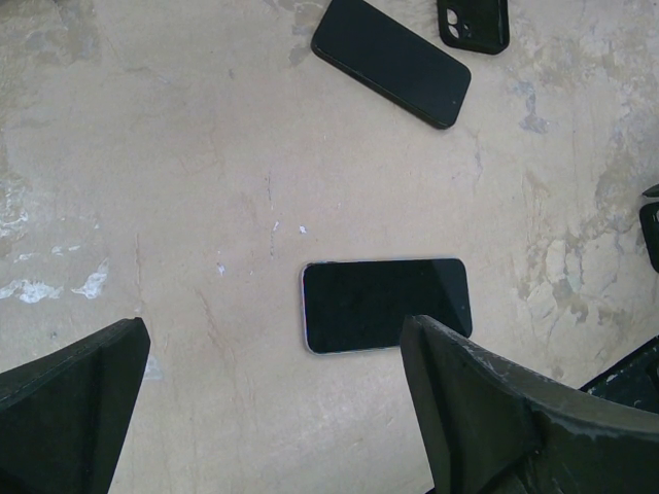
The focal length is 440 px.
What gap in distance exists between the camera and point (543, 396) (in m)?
0.083

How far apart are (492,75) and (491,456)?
1.407ft

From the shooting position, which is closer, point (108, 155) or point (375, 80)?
point (108, 155)

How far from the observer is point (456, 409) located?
4.39 inches

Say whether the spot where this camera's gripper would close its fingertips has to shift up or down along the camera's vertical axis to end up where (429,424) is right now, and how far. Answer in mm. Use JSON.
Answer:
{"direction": "down", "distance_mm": 27}

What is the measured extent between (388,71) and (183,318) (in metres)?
0.270

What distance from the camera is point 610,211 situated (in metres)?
0.472

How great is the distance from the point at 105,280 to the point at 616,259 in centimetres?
47.5

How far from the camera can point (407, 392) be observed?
14.12 inches

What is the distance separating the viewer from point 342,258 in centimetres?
35.7

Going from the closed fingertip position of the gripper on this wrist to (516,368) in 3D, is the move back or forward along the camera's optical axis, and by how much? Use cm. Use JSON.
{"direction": "back", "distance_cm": 4.8}

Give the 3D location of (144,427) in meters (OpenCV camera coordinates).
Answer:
(-0.124, 0.121, 0.286)

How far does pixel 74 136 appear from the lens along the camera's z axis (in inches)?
11.73

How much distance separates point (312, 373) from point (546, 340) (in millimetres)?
227

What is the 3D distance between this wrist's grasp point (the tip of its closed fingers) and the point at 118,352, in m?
0.049

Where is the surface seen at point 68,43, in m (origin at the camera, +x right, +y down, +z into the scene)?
(-0.189, -0.147, 0.306)

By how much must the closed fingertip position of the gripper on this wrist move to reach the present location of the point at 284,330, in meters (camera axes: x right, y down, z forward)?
(-0.016, 0.037, 0.184)

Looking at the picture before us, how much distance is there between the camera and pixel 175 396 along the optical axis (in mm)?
296

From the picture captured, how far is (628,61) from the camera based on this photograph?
1.703 ft

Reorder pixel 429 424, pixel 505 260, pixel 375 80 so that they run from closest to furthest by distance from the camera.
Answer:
pixel 429 424 < pixel 375 80 < pixel 505 260

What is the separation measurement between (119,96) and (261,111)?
0.105m

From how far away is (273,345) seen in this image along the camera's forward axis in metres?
0.326

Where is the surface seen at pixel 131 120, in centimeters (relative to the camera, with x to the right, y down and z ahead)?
(-14.5, -9.2, 31.4)

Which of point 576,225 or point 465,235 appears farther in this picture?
point 576,225

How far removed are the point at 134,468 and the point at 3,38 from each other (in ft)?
1.009

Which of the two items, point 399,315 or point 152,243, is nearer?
point 152,243

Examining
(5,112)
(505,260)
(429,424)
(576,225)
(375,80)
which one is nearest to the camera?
(429,424)
